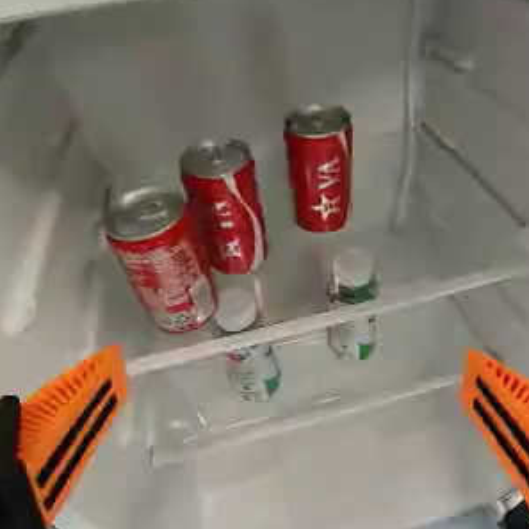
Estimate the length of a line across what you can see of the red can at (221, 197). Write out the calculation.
True size ≈ 11.0 cm
Edge pixels: (212, 141), (235, 273)
Size in pixels = √((235 - 212)² + (273 - 141)²) = 134 px
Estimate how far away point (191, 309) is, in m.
0.318
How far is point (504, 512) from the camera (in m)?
0.556
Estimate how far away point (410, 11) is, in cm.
44.8
